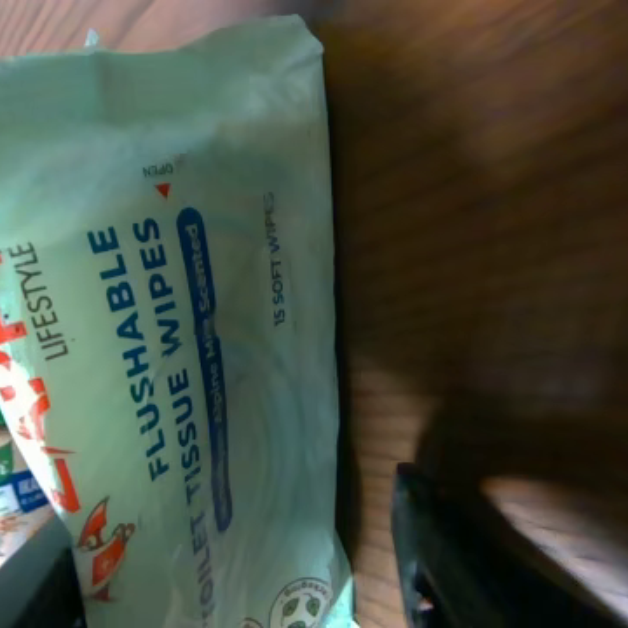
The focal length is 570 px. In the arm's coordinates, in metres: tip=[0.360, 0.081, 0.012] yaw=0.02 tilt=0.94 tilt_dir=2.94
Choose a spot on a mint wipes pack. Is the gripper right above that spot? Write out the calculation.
Mint wipes pack: at (68, 201)
Going straight down, the gripper lands at: (243, 519)
Gap right in the picture ≈ -0.002 m
Gap up in the picture ≈ 0.053 m
Picture right, in the arm's axes = (cos(yaw), sin(yaw)) = (cos(0.02), sin(0.02)) = (1.000, 0.020)
Picture up, in the arm's axes = (-sin(yaw), cos(yaw)) = (-0.020, 1.000)
Move = gap right · picture right + gap up · picture up = -0.002 · (1.000, 0.020) + 0.053 · (-0.020, 1.000) = (-0.003, 0.053) m
New position = tip + move = (0.360, 0.081) + (-0.003, 0.053) = (0.357, 0.134) m
Length of the move = √((-0.003)² + 0.053²) = 0.053 m
Lined up (within 0.02 m)? 0.053 ≥ 0.02, so no
